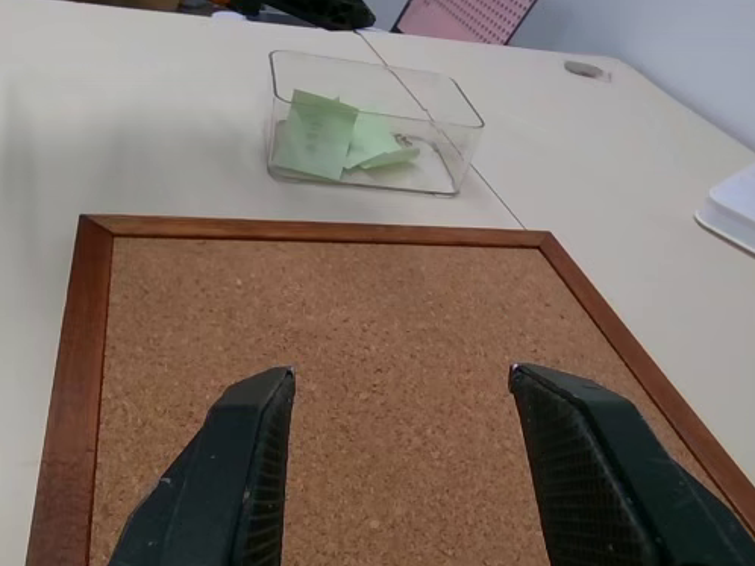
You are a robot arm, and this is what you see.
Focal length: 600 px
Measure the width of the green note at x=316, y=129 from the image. The real width of the green note at x=316, y=129 is roughly 4.8 cm.
